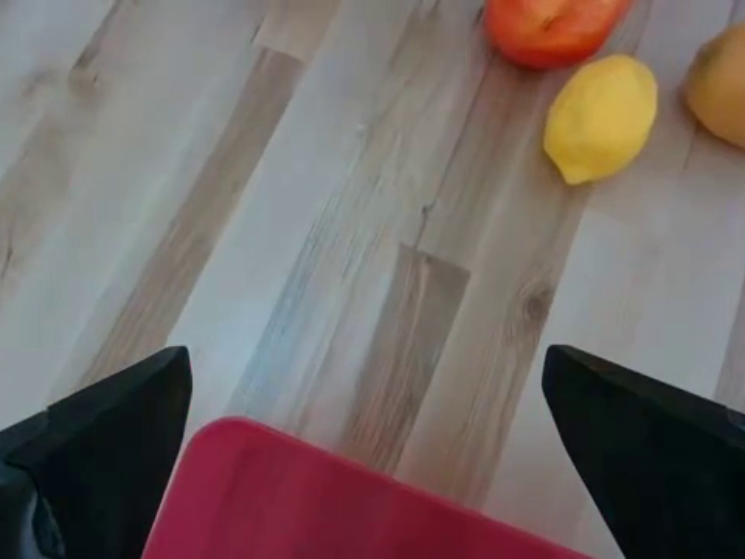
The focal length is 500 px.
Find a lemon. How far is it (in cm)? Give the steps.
Position in the image: (604, 107)
Edge pixels: (556, 164), (649, 71)
Size in the image = √((649 - 556)² + (164 - 71)²) = 132 px
True size ≈ 6.2 cm
Distance = focal length × true size / size in the image = 500 × 6.2 / 132 = 23.5 cm
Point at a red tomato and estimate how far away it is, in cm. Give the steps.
Position in the image: (545, 33)
Edge pixels: (488, 34), (607, 34)
Size in the image = 607 - 488 = 119 px
True size ≈ 5.9 cm
Distance = focal length × true size / size in the image = 500 × 5.9 / 119 = 24.8 cm
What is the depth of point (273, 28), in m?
0.307
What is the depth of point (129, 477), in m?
0.080
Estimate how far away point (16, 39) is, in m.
0.310
